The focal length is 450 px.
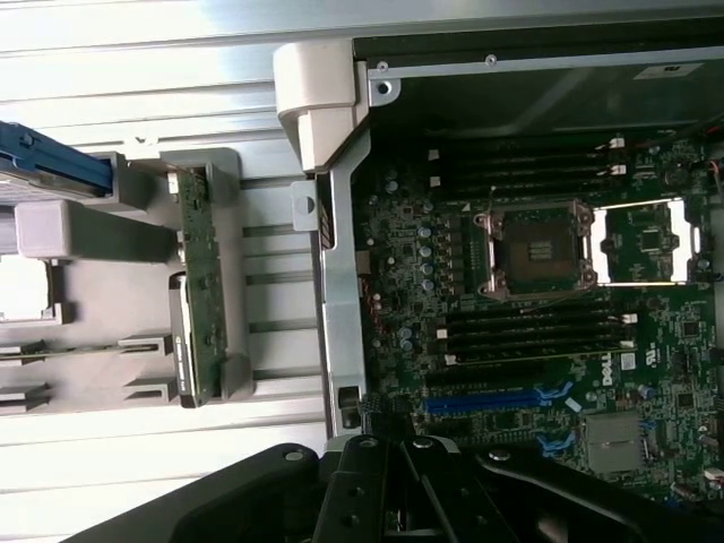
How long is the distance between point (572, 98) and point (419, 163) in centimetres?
11.6

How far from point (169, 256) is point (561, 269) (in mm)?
319

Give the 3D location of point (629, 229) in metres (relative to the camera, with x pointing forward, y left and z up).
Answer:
(0.358, -0.218, 0.039)

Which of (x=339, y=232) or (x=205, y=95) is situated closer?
(x=339, y=232)

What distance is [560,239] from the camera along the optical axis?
0.354 m

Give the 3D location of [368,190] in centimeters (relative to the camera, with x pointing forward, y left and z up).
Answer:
(35.2, -0.6, 6.8)

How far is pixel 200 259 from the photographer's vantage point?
310 millimetres

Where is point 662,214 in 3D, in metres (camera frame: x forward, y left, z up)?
(0.357, -0.244, 0.051)

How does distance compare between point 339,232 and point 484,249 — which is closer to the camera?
point 339,232

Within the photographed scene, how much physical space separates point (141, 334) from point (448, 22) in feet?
1.194

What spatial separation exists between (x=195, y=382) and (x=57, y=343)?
0.532 feet

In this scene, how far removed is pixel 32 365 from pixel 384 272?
0.995ft

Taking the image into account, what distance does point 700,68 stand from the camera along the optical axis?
9.65 inches

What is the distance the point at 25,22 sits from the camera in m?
0.366

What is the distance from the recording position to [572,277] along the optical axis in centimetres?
35.5

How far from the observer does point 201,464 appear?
37.4 centimetres

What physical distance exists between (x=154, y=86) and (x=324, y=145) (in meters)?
0.243

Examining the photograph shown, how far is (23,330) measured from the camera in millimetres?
365

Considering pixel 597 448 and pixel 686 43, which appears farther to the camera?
pixel 597 448

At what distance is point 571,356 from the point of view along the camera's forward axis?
358 millimetres

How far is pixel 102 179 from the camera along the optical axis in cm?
31.5
